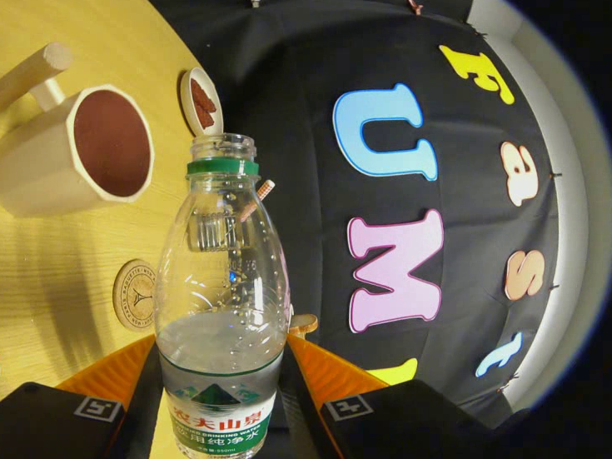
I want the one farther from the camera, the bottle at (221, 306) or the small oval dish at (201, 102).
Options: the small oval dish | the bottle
the small oval dish
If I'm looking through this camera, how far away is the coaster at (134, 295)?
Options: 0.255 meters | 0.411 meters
0.255 meters
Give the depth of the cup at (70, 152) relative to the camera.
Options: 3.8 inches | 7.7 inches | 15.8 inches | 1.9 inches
3.8 inches
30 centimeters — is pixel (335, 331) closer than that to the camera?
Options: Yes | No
No
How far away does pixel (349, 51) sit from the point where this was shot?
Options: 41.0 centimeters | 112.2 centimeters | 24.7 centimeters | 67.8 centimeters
67.8 centimeters
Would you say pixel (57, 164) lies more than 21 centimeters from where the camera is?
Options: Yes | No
No
